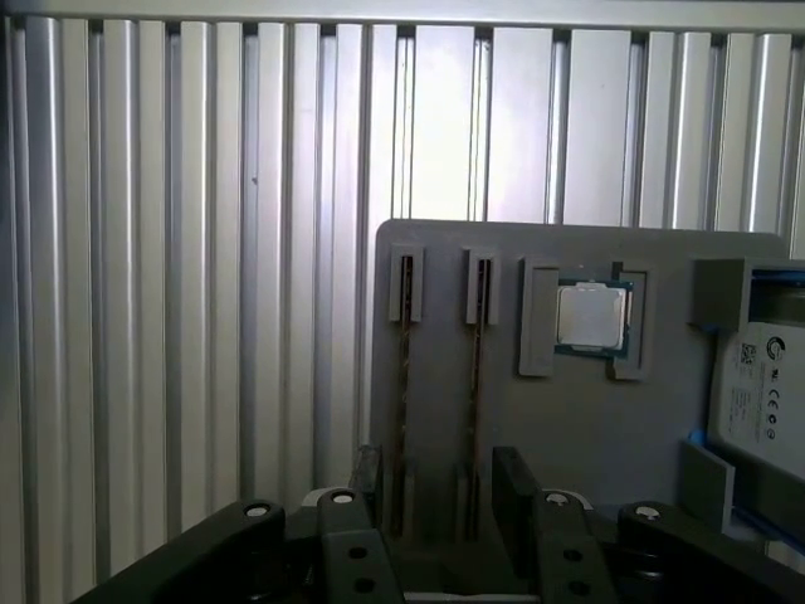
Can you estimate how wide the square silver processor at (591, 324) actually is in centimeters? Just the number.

3.1

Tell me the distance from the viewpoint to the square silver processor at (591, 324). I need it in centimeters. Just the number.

24.2

